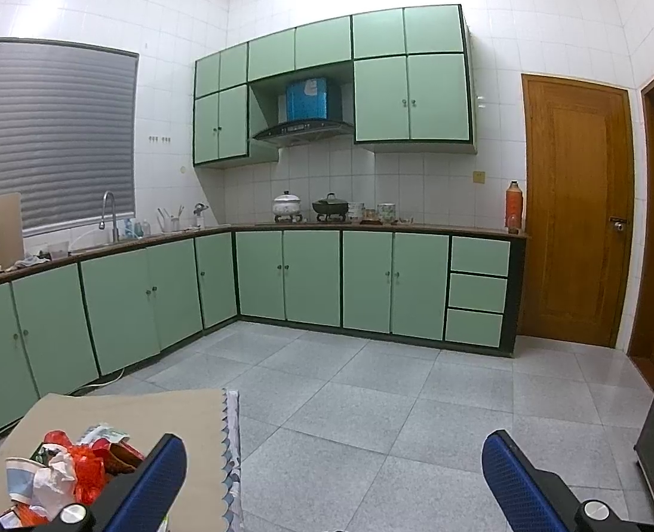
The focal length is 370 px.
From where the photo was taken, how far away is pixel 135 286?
207.0cm

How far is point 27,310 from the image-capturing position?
140.8cm

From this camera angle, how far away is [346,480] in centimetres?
114.3

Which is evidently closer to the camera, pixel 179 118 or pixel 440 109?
pixel 440 109

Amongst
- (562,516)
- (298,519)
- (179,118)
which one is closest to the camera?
(562,516)

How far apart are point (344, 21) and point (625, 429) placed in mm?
3154

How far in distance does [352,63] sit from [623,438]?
112.52 inches

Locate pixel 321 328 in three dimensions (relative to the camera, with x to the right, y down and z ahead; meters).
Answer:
(-0.045, 0.469, 2.740)

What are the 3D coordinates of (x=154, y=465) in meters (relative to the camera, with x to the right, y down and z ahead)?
(-0.055, 0.060, 0.093)

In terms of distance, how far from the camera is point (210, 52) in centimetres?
319.3

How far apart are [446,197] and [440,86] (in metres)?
0.888

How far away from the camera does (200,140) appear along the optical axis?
310.2 cm

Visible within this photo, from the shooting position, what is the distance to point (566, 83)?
2.141 meters

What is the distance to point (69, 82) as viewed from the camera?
6.329ft

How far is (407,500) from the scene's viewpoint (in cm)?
102.6

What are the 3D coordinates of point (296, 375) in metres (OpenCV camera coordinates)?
(-0.175, 0.615, 2.015)

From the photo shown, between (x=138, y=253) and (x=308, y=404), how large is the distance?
4.586ft

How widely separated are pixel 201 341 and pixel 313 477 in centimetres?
170.1

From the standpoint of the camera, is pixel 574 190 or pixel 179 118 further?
pixel 179 118

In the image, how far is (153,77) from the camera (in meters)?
2.641

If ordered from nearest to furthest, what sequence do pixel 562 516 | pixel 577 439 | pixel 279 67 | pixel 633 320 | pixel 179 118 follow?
pixel 562 516, pixel 577 439, pixel 633 320, pixel 279 67, pixel 179 118

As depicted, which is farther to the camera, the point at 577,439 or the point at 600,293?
the point at 600,293

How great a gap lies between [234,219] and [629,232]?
353.6 cm
